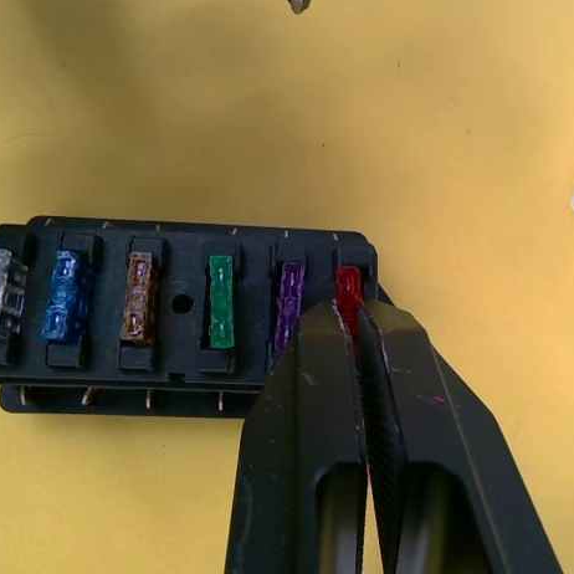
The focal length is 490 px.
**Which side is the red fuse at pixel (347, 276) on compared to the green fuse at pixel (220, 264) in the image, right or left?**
right

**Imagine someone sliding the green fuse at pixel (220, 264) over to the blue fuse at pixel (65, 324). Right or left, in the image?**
left

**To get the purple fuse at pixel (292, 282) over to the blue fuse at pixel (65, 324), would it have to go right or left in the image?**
left

